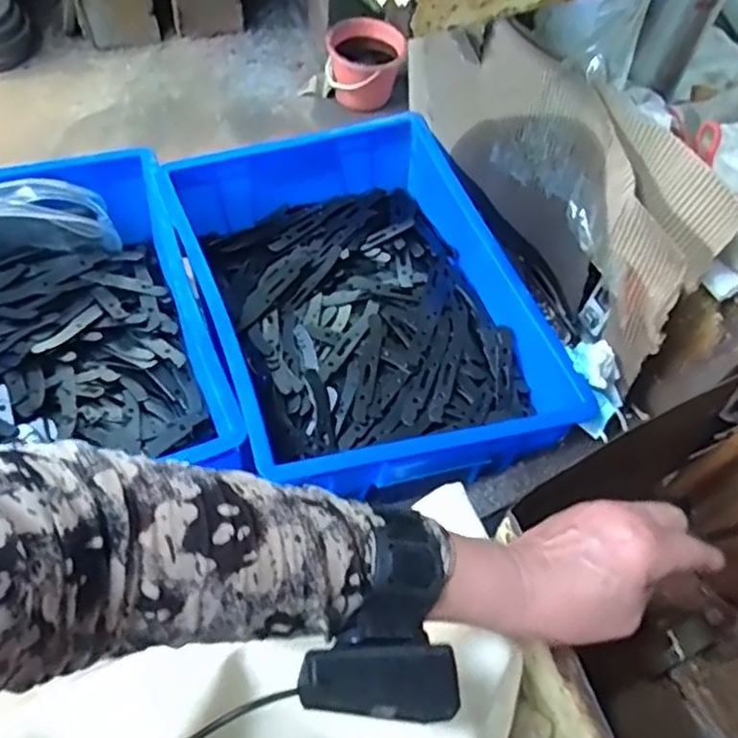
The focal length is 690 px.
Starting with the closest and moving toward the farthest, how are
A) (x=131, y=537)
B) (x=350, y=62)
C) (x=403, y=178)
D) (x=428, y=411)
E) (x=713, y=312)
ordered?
(x=131, y=537), (x=713, y=312), (x=428, y=411), (x=403, y=178), (x=350, y=62)

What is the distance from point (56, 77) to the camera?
2016 millimetres

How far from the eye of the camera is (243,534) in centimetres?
28.4

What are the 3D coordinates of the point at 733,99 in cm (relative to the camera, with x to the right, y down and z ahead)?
(28.9, -21.4, 54.4)

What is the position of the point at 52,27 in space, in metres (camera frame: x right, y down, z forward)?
(-1.016, -1.096, 2.204)

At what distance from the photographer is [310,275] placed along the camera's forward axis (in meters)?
0.75

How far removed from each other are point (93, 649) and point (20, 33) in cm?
226.9

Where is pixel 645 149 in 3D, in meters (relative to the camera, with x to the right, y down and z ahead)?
(0.202, -0.161, 0.502)

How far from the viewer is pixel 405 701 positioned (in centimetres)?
31.6

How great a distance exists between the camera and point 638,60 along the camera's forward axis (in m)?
0.59

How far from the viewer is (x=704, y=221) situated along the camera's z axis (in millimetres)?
487

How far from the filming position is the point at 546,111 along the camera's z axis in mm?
588

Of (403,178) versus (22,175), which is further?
(403,178)

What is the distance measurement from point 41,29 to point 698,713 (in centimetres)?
255.9

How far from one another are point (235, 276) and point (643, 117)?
0.43 m

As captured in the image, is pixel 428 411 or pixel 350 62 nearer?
pixel 428 411

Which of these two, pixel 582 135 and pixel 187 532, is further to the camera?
pixel 582 135

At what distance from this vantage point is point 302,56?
221.0cm

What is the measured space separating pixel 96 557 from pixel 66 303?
0.52 meters

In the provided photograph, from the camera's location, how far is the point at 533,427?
601 millimetres

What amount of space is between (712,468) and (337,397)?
12.97 inches

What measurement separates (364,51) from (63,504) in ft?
6.30

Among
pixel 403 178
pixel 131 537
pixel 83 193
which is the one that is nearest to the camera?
pixel 131 537
